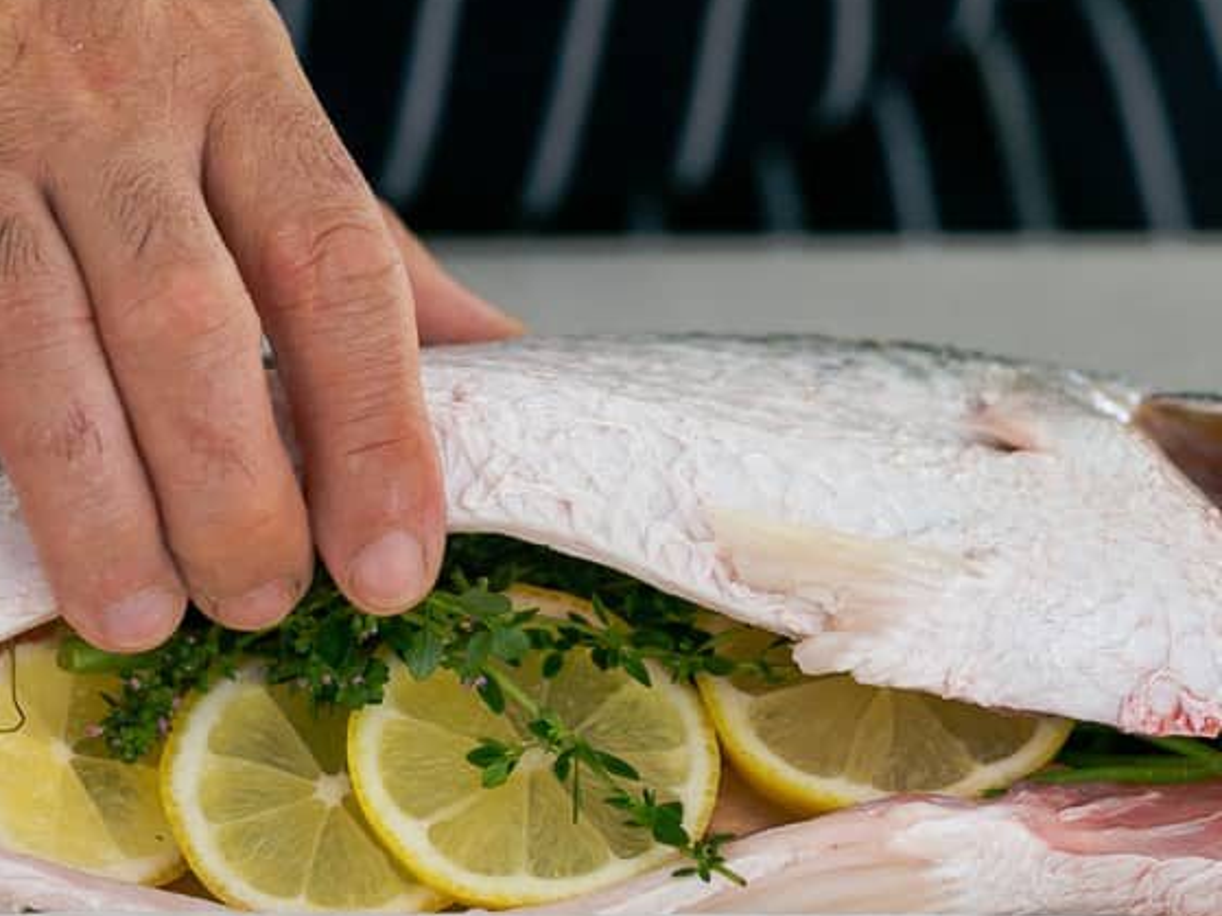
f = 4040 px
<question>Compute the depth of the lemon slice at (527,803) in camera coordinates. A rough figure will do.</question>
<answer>about 68 cm</answer>
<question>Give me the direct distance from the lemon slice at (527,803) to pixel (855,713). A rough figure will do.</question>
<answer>about 6 cm</answer>
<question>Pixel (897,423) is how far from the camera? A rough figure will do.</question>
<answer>about 71 cm</answer>
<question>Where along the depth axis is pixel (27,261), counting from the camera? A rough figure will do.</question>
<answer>about 64 cm</answer>
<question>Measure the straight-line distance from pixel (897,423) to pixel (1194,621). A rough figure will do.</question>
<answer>about 6 cm</answer>
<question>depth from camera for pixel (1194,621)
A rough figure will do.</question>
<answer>about 69 cm</answer>
